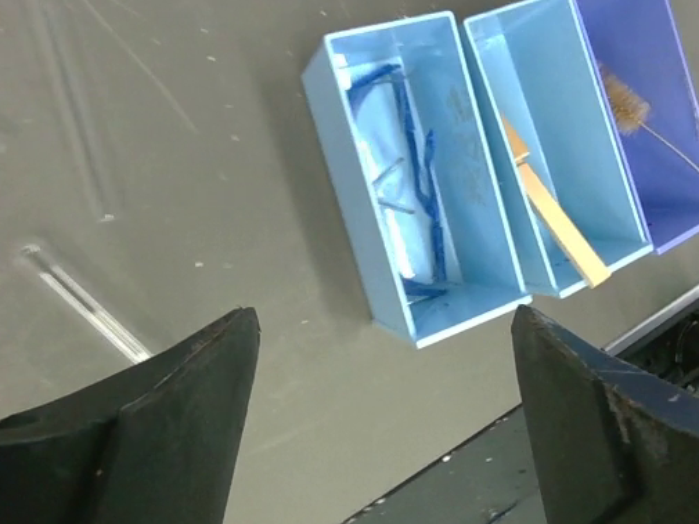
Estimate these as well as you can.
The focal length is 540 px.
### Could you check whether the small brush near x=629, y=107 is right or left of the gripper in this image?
right

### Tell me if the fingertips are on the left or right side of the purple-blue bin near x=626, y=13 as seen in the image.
left

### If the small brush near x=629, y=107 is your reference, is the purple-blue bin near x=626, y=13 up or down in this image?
up

